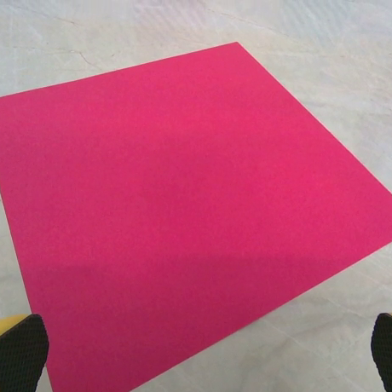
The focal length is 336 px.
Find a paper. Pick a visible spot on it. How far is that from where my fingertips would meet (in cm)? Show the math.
Where the fingertips would meet: pixel (208, 332), depth ≈ 9.3 cm
Paper: pixel (185, 213), depth ≈ 17.1 cm
Forward = object depth - fingertip depth = 17.1 - 9.3 = 7.8 cm
Right of the fingertips ≈ -1.1 cm
Down from the fingertips ≈ -3.1 cm
Distance = √(forward² + right² + down²) = √(7.8² + (-1.1)² + (-3.1)²) = 8.5 cm
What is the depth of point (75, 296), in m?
0.143
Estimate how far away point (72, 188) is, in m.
0.174
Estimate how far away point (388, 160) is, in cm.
20.3
